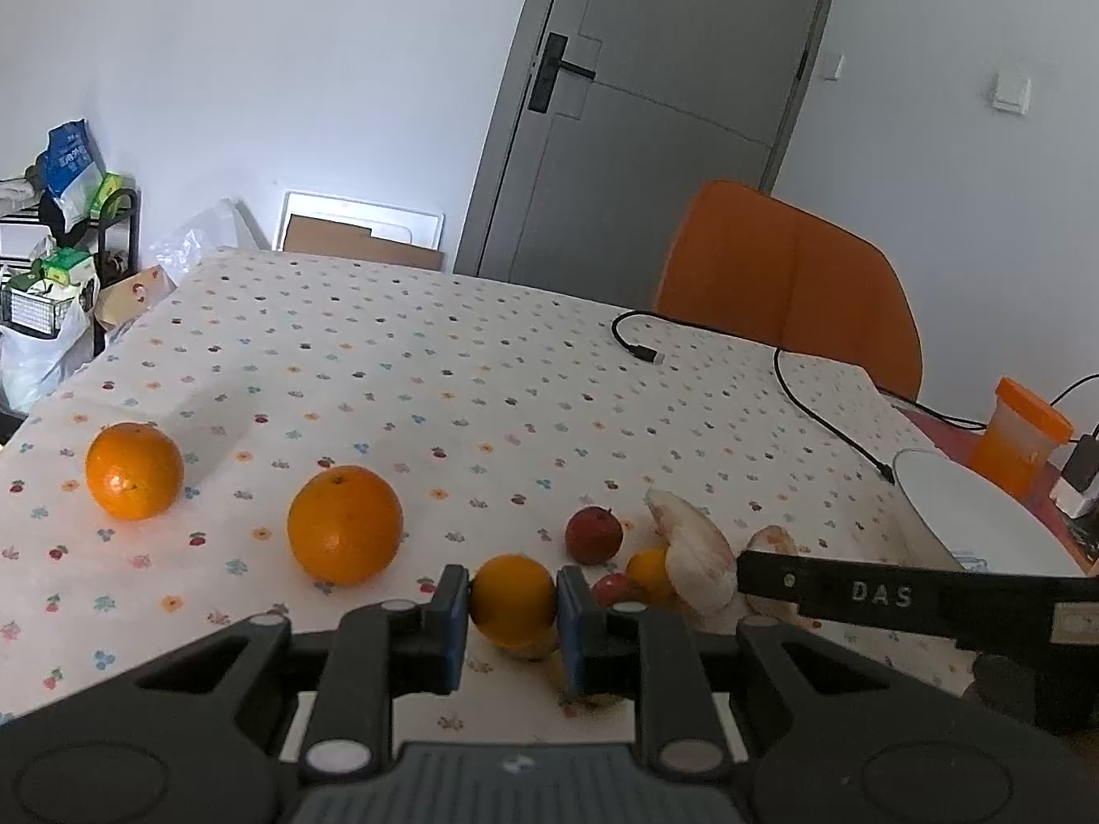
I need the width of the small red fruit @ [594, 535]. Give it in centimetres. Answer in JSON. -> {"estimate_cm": 2.5}
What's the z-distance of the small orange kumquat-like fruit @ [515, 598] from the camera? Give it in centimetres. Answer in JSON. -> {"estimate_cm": 13.7}
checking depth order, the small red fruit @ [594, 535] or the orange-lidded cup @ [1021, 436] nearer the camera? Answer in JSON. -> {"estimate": "small red fruit"}
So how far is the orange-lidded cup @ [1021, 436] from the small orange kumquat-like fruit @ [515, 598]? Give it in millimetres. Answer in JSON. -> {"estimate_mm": 587}
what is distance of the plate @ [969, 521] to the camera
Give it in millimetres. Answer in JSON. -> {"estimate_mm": 369}
